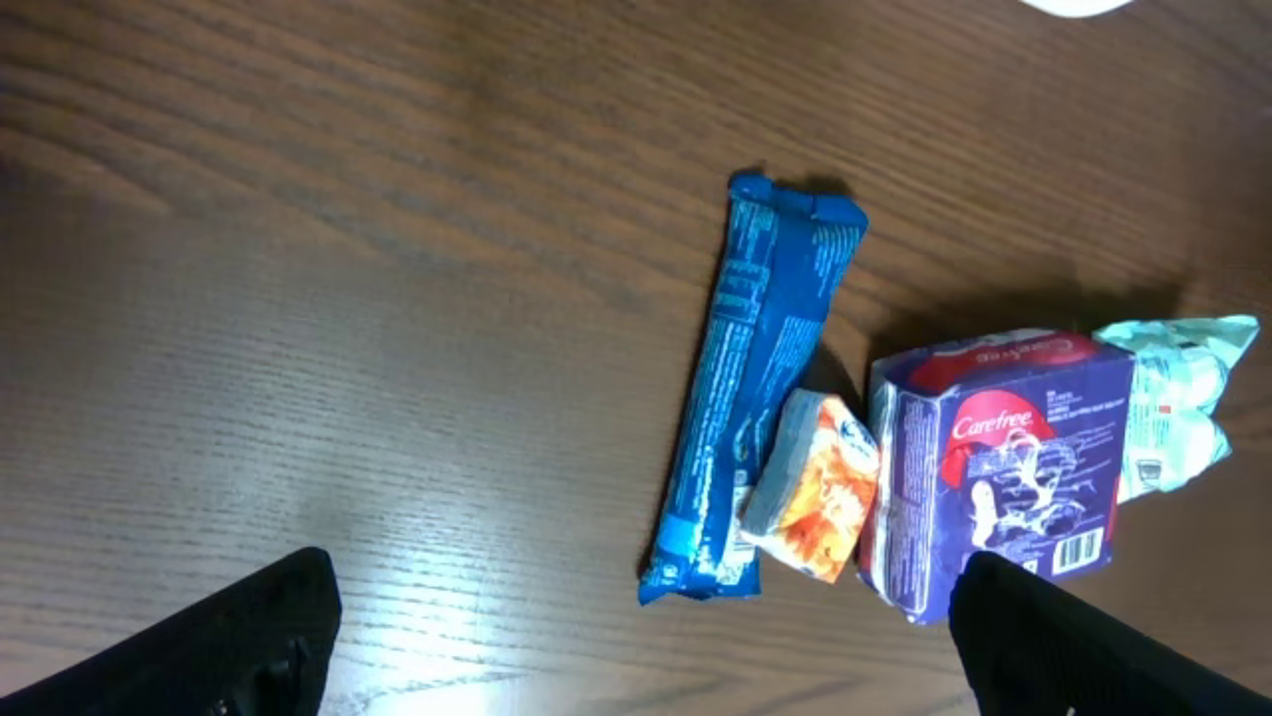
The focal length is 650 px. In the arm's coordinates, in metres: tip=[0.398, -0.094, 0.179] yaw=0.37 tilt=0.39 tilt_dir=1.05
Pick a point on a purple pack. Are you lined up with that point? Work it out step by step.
Purple pack: at (996, 406)
Going straight down, the gripper lands at: (500, 349)
Gap right in the image ≈ 0.203 m
Gap up in the image ≈ -0.024 m
Image right, in the arm's axes = (cos(yaw), sin(yaw)) = (cos(0.37), sin(0.37)) = (0.932, 0.362)
Image up, in the arm's axes = (-sin(yaw), cos(yaw)) = (-0.362, 0.932)
Move = gap right × image right + gap up × image up = 0.203 × (0.932, 0.362) + (-0.024) × (-0.362, 0.932) = (0.198, 0.051) m
New position = tip + move = (0.398, -0.094) + (0.198, 0.051) = (0.596, -0.043) m
Distance to move = √(0.198² + 0.051²) = 0.204 m
Lined up (within 0.02 m)? 0.204 ≥ 0.02, so no
